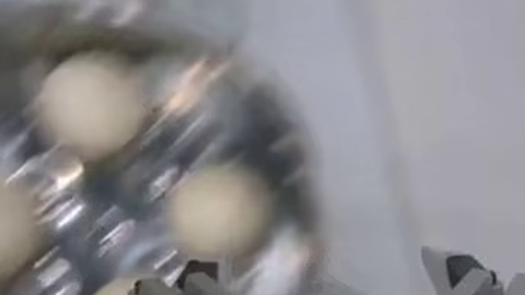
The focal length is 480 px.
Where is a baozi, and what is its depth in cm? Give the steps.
Position in the image: (90, 103)
Edges: (55, 140), (128, 68)
Size in pixels = √((128 − 55)² + (140 − 68)²) = 103 px
Actual size ≈ 7.7 cm
Distance from the camera = focal length × actual size / size in pixels = 480 × 7.7 / 103 = 35.9 cm
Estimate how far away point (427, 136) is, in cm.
57.8
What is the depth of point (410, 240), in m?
0.599
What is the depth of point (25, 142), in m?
0.361
